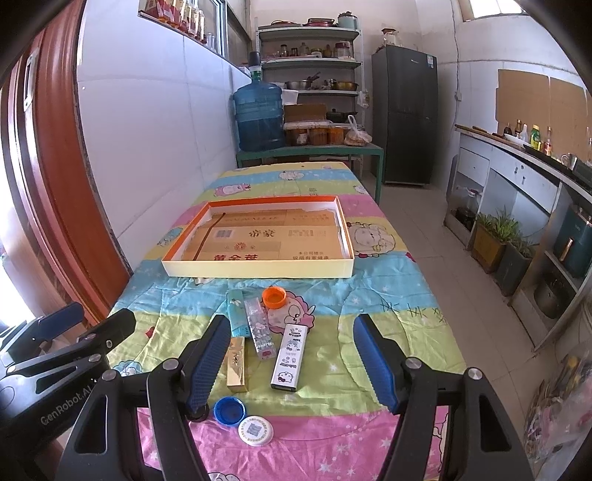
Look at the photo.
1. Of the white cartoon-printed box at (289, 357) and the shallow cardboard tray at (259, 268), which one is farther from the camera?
Comparing how far the shallow cardboard tray at (259, 268) and the white cartoon-printed box at (289, 357) are from the camera, the farther is the shallow cardboard tray.
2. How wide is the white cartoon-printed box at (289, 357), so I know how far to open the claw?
The true width of the white cartoon-printed box at (289, 357) is 0.026 m.
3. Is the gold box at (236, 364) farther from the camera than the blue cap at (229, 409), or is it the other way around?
Given the gold box at (236, 364) and the blue cap at (229, 409), the farther one from the lens is the gold box.
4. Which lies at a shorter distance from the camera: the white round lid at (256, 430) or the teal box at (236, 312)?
For the white round lid at (256, 430) versus the teal box at (236, 312), closer to the camera is the white round lid.
